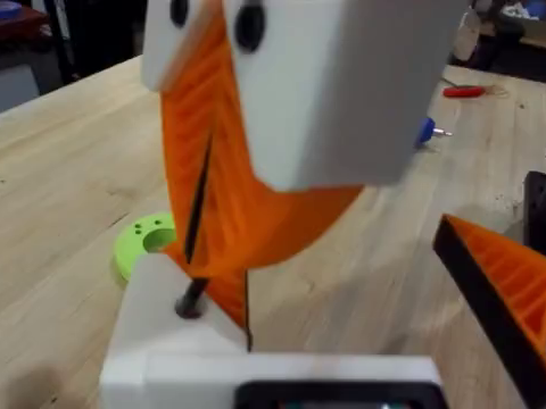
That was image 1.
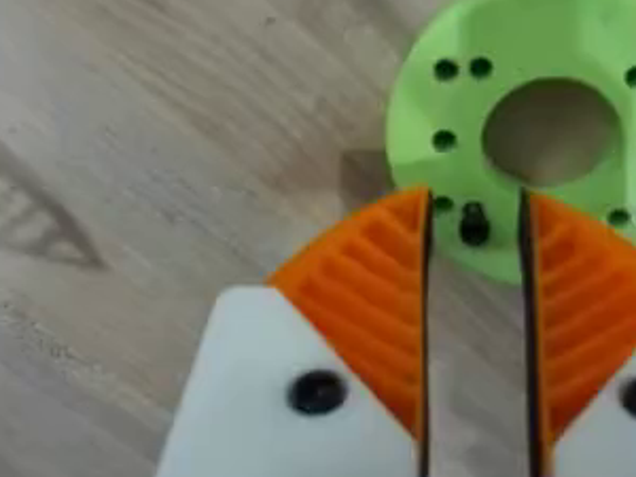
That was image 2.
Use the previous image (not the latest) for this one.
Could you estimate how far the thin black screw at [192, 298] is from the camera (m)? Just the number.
0.115
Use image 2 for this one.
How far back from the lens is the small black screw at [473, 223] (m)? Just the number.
0.207
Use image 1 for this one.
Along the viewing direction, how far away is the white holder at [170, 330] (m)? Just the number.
0.118
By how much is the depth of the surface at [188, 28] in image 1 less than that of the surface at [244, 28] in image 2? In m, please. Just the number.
0.091
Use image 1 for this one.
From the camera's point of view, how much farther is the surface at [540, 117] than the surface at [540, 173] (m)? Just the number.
0.165
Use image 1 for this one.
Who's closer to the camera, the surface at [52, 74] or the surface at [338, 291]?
surface at [338, 291]
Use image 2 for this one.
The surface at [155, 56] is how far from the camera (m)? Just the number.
0.229
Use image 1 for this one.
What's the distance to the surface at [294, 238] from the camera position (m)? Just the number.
0.118
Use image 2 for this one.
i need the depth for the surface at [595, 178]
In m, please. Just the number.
0.202
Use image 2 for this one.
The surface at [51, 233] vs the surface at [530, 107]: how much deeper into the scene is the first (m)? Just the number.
0.056
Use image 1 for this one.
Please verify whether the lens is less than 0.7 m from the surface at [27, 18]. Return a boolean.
false
